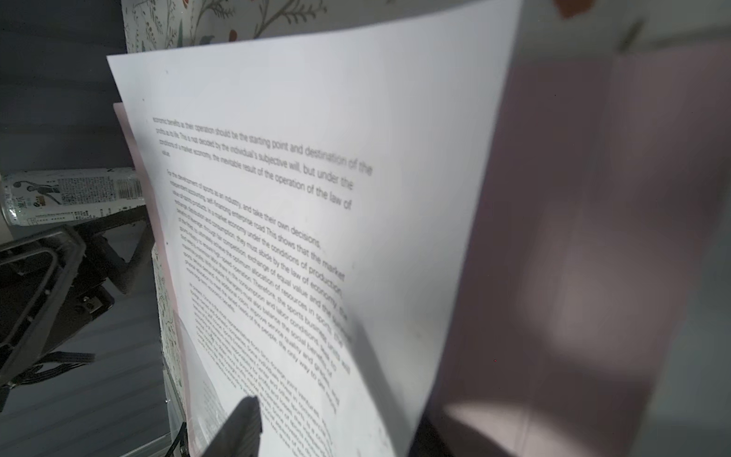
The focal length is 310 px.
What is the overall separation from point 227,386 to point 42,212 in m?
0.312

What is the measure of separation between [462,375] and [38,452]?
0.852 meters

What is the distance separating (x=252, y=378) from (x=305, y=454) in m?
0.046

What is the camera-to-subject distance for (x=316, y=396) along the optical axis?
0.401 ft

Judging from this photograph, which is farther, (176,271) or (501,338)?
(176,271)

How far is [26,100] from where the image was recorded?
362 mm

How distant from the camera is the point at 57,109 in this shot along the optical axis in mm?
386

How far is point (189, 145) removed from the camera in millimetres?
142

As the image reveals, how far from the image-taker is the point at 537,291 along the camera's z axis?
6.6cm

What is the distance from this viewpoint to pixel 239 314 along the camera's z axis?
0.499 feet

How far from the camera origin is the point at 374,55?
2.85 inches

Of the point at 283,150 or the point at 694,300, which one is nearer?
the point at 694,300

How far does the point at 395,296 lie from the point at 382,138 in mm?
39

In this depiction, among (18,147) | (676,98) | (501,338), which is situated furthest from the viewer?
(18,147)

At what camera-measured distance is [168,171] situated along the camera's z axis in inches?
6.74

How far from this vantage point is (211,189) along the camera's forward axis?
0.139m

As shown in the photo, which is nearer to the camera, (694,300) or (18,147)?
(694,300)

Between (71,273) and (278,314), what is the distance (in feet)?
0.402

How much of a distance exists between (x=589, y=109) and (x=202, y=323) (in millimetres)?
212

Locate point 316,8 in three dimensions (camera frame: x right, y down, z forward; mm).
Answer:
(-17, -69, 104)

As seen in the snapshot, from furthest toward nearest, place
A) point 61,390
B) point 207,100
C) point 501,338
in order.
point 61,390
point 207,100
point 501,338

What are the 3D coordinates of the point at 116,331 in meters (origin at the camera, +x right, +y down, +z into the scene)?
(-0.473, 0.183, 0.537)

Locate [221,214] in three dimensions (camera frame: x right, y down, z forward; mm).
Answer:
(-67, -6, 138)
